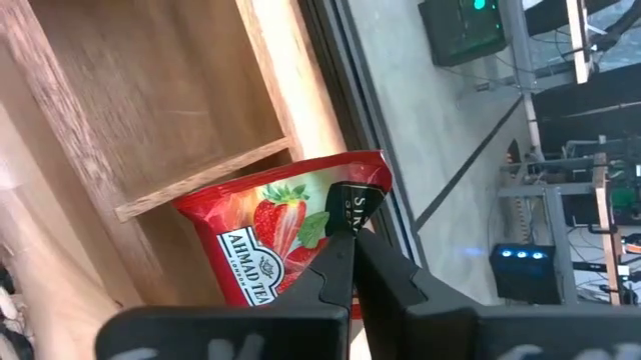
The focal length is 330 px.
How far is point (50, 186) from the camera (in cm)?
11.4
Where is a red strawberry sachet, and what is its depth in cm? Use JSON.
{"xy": [265, 216], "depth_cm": 10.4}
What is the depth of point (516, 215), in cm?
330.3
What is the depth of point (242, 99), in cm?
13.7
